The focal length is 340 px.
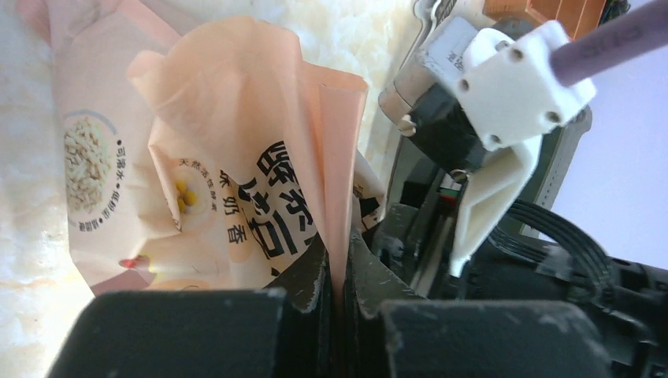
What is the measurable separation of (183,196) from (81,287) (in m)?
0.088

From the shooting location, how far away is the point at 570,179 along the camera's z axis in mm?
754

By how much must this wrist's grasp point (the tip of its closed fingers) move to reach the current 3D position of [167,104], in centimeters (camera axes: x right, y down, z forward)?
(-8.4, -6.1, 1.6)

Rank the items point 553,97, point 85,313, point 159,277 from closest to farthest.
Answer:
point 85,313 → point 553,97 → point 159,277

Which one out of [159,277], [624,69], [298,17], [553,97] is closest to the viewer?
[553,97]

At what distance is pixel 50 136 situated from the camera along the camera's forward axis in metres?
0.172

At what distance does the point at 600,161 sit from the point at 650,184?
9.3cm

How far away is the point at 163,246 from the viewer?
19.3 cm

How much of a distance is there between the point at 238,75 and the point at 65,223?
0.439 ft

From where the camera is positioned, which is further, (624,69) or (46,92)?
(624,69)

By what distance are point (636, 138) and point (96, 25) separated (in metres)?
0.868

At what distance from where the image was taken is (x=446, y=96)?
9.1 centimetres

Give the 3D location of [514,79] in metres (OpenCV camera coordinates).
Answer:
(0.038, -0.024, 0.074)

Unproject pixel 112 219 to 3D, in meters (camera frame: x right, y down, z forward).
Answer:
(-0.126, 0.017, 0.187)

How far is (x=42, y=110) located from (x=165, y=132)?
0.058m

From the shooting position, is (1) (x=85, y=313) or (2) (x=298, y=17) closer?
(1) (x=85, y=313)

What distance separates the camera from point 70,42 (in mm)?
166

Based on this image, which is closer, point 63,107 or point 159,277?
point 63,107

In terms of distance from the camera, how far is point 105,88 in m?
0.177

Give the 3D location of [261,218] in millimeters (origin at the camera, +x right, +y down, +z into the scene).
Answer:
(-38, 14, 165)

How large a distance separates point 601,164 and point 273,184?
0.807m

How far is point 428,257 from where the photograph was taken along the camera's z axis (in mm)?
131

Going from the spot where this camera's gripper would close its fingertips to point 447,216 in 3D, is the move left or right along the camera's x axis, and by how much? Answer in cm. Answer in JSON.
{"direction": "right", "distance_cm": 4.3}

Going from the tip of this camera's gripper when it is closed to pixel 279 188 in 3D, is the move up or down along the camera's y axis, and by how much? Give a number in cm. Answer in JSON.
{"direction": "up", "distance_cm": 2.0}

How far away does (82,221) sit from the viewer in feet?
0.612

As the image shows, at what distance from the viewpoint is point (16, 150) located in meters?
0.165

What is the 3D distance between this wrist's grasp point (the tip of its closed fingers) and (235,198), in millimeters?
58
